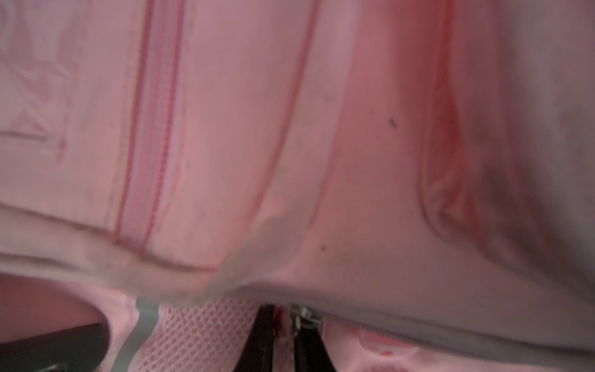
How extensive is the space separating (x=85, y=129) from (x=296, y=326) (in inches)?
3.59

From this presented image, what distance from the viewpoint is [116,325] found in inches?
3.85

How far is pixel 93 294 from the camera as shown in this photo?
0.090 meters

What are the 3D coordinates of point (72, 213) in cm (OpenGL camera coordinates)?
(-6.2, -0.7, -6.1)

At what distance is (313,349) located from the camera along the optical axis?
0.064 metres

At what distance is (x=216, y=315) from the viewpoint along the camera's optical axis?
99 mm

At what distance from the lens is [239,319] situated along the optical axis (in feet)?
0.325

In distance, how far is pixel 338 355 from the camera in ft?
0.314

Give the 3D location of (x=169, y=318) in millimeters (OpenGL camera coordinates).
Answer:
(-55, -58, -98)

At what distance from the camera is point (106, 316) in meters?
0.096

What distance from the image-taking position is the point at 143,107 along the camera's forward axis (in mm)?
55

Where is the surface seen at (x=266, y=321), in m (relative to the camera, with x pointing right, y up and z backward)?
(-0.007, -0.046, -0.076)

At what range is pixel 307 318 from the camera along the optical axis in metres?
0.077
